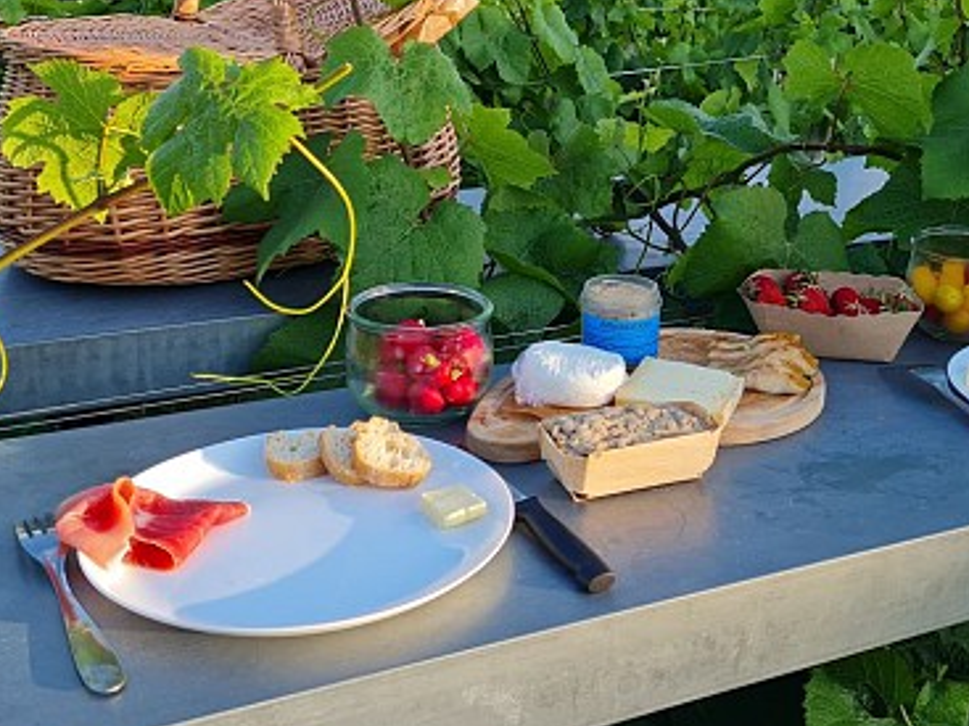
1. closer one? the woven basket lid @ (133, 43) / the slice of cured ham @ (138, 524)
(A) the woven basket lid (B) the slice of cured ham
(B) the slice of cured ham
2. Need to know how long the plate with ham slice @ (289, 542) is before moving on.
(A) 2.00 metres (B) 1.02 metres (C) 0.52 metres (D) 0.27 metres
(D) 0.27 metres
3. depth check: the plate with ham slice @ (289, 542) vs the wicker picnic basket @ (159, 67), which is farther
(A) the plate with ham slice (B) the wicker picnic basket
(B) the wicker picnic basket
